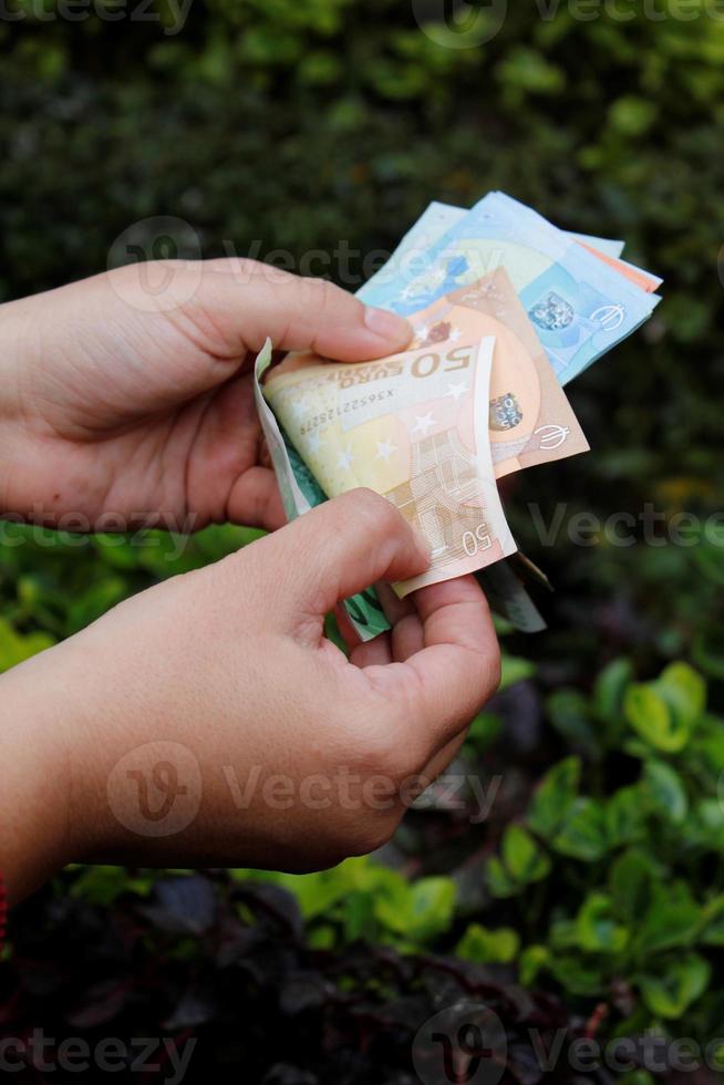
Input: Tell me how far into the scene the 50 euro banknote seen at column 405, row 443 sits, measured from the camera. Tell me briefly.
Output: Looks like 52.7 cm.
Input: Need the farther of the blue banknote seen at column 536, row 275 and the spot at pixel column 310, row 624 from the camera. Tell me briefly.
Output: The blue banknote seen at column 536, row 275 is the more distant one.
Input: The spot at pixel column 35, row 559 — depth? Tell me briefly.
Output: The spot at pixel column 35, row 559 sits about 72.1 cm away.
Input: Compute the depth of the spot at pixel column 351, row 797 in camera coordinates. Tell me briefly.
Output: Maybe 45.0 cm.
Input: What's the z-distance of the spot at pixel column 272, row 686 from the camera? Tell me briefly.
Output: The depth is 43.9 cm.
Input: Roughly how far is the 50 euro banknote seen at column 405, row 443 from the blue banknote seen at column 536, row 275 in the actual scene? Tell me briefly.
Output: Close to 8.2 cm.
